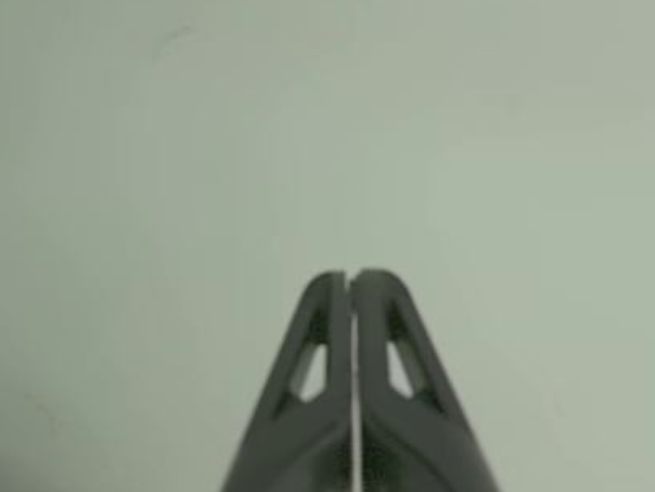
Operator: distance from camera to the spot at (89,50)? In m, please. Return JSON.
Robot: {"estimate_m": 0.565}
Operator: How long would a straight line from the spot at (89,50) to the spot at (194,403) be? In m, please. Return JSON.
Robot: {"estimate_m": 0.336}
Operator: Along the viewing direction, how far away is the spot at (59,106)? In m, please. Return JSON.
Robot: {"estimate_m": 0.588}
